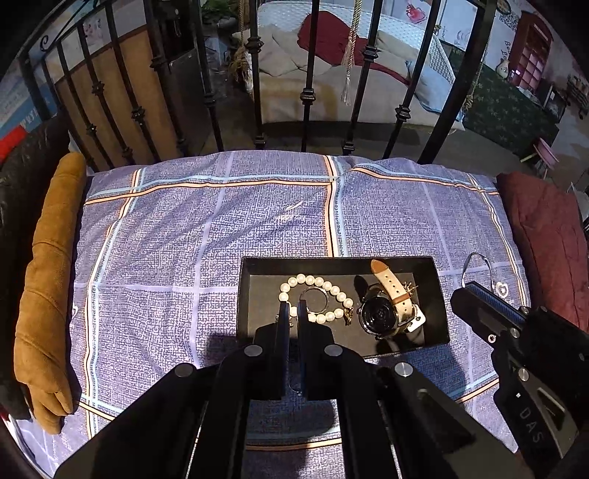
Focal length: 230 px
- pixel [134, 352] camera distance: 0.18 m
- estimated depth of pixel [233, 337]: 0.20 m
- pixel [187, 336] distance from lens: 0.19 m
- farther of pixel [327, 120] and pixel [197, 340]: pixel [327, 120]
